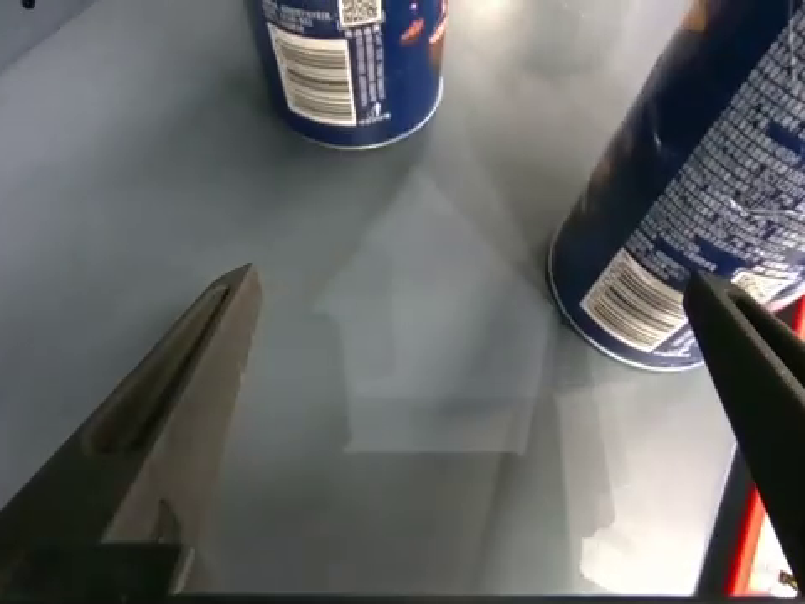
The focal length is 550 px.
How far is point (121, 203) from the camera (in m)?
0.177
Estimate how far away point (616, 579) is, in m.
0.141
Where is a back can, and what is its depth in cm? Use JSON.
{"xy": [342, 69], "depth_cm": 16.1}
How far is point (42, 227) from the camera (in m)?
0.171
